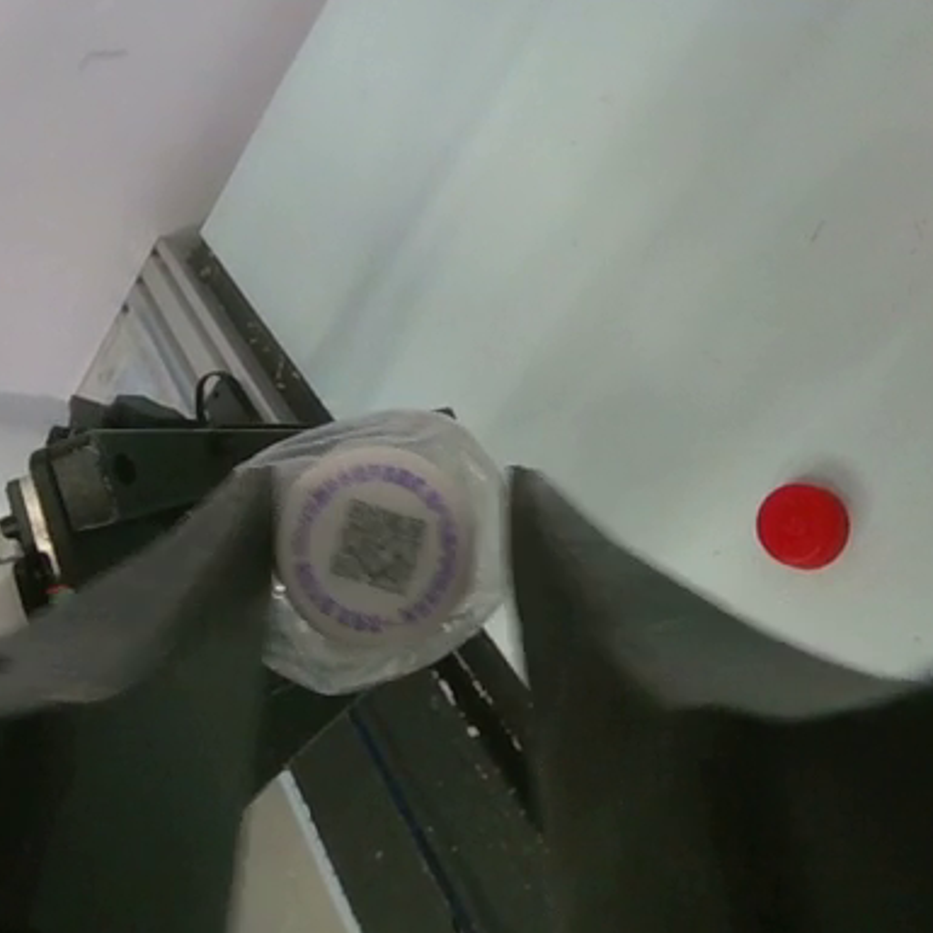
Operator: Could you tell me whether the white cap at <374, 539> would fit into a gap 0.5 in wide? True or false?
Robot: False
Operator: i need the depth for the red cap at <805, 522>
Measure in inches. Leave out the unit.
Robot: 13.7
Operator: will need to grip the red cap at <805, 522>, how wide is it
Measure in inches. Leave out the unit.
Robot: 1.3
